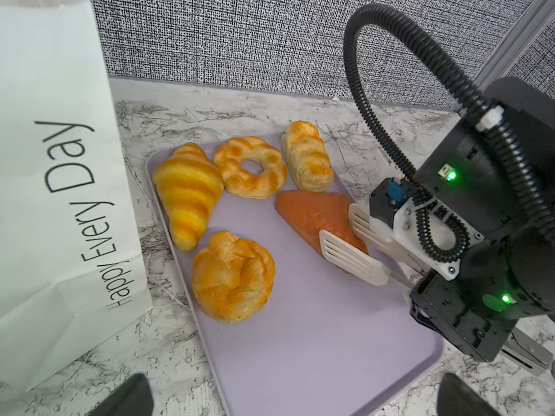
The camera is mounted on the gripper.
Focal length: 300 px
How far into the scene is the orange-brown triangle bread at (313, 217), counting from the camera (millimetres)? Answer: 391 millimetres, roughly.
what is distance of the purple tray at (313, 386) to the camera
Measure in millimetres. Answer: I'd estimate 303 millimetres.
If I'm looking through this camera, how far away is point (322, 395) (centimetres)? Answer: It's 30.0 centimetres away.
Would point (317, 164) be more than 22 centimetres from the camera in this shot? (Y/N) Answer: Y
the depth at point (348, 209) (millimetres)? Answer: About 380 millimetres from the camera.
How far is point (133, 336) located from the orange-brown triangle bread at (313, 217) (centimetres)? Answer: Around 23.6 centimetres.
